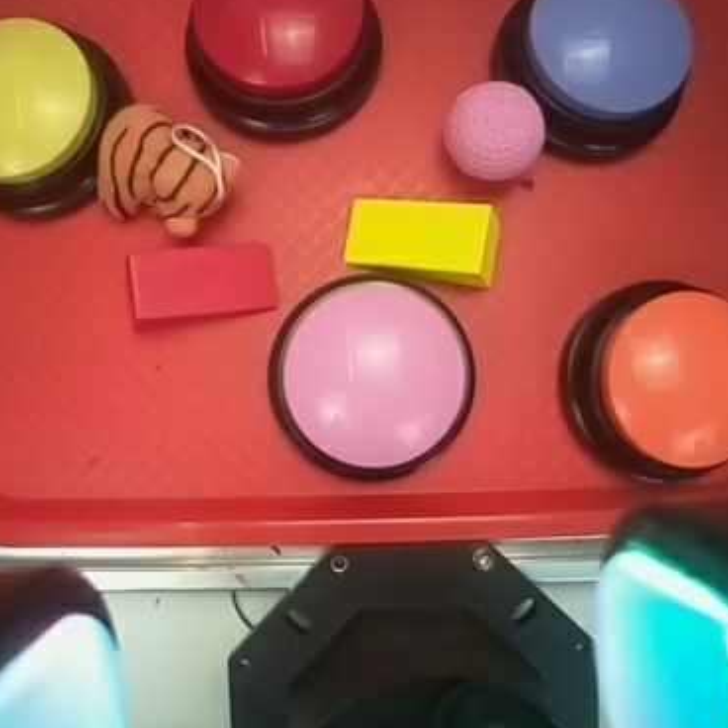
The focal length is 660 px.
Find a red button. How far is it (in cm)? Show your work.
Location: (277, 8)
Endpoints: (192, 16), (363, 16)
Size in pixels = 363 − 192 = 171 px
Real size ≈ 7.3 cm
Depth = focal length × real size / size in pixels = 660 × 7.3 / 171 = 28.2 cm
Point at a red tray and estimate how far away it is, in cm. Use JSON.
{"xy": [52, 424], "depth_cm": 29.5}
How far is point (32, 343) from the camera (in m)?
0.297
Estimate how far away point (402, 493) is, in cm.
29.6
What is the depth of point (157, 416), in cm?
29.6
